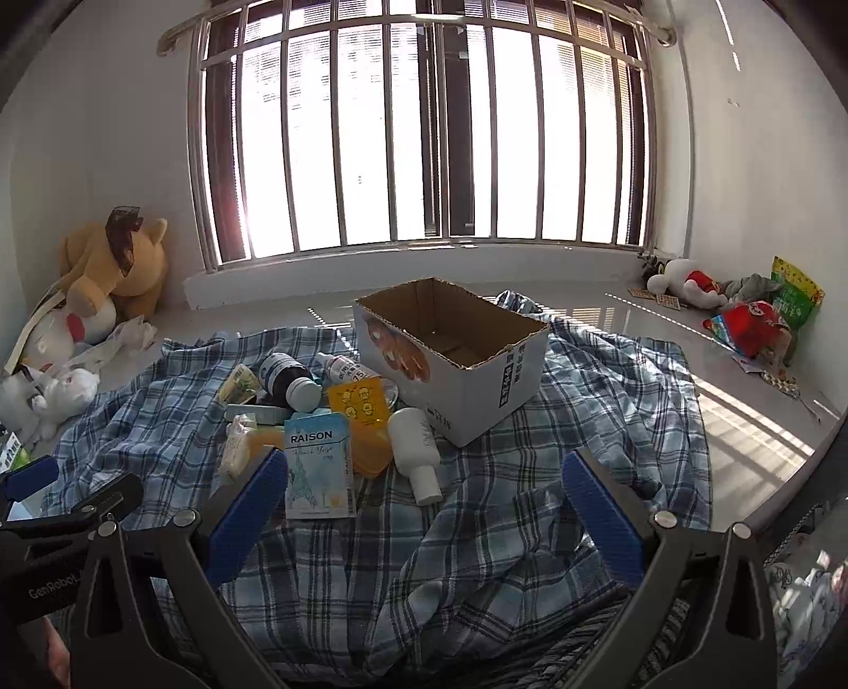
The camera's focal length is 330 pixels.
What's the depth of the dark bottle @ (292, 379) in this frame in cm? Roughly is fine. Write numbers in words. Thirty-five centimetres
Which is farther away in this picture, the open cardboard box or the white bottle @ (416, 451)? The open cardboard box
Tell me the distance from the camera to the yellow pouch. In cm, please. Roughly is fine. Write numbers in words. Thirty-three centimetres
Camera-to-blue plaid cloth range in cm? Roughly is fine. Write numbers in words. Twenty-two centimetres
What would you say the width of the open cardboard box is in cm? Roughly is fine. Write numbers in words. Sixteen centimetres
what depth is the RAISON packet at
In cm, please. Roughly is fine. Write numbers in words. Twenty-four centimetres
